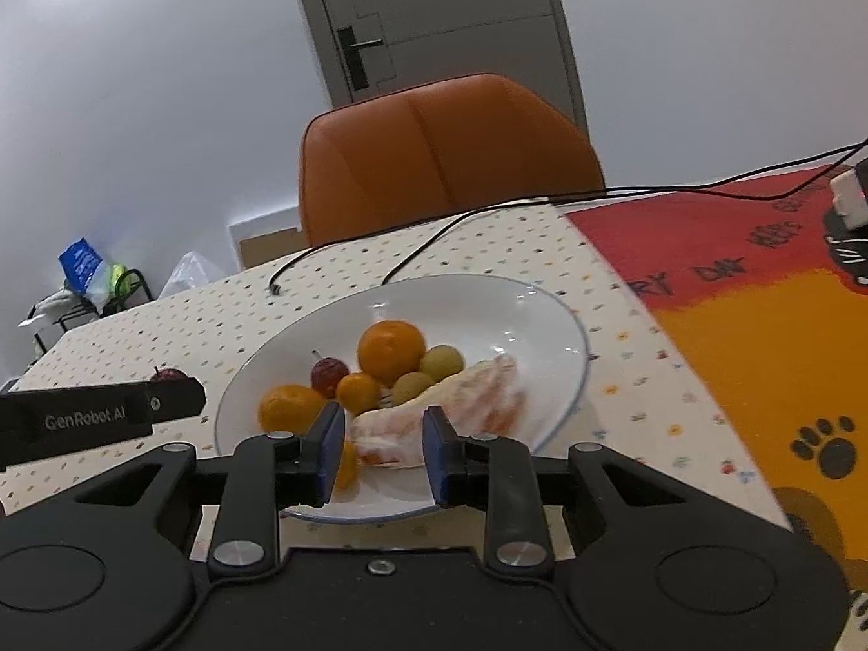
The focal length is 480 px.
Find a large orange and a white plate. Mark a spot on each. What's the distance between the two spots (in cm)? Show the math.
Large orange: at (391, 350), depth ≈ 28.3 cm
White plate: at (487, 317), depth ≈ 30.4 cm
Gap across the image ≈ 6.5 cm
Depth gap = 30.4 − 28.3 = 2.1 cm
Distance = √(gap across the image² + depth gap²) = √(6.5² + 2.1²) = 6.8 cm
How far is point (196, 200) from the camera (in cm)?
176.7
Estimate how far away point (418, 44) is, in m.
1.50
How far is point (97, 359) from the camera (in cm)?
49.0
